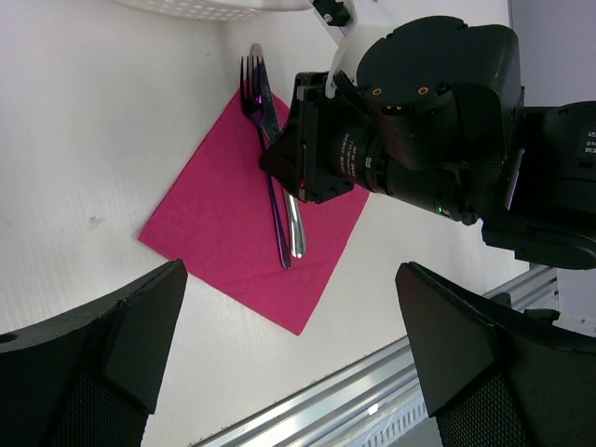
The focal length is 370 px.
Q1. Is the fork at (277, 209) outside the sphere of radius 10 cm centered on the gripper fingertips?
A1. Yes

Q2. moving the gripper 30 cm forward: do the fingertips end up past the napkin at (223, 223)?
A2. Yes

Q3. Going sideways, which direction moves the gripper away from the napkin at (223, 223): right or left?
A3. Right

